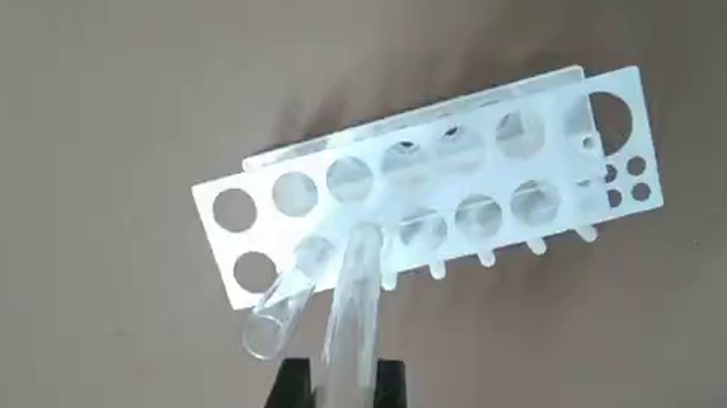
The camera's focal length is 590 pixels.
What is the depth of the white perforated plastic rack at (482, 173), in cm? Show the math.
Physical span: about 22.2 cm
Edge pixels: (213, 254), (650, 135)
Span in pixels = sqrt((650 - 213)^2 + (254 - 135)^2) = 453 px
Distance from the camera = focal length * physical span / span in pixels = 590 * 22.2 / 453 = 28.9 cm
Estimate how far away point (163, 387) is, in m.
0.430
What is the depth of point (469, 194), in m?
0.285
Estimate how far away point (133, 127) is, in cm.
38.5
